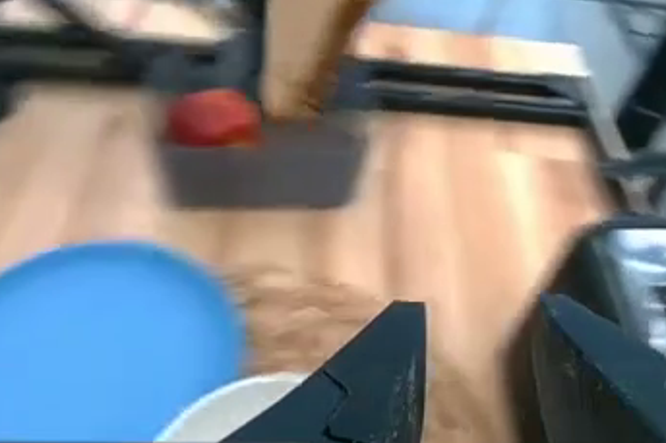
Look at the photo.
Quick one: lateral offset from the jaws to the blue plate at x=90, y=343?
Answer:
left by 249mm
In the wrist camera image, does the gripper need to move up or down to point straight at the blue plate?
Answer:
down
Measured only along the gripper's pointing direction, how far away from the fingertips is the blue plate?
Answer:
~284mm
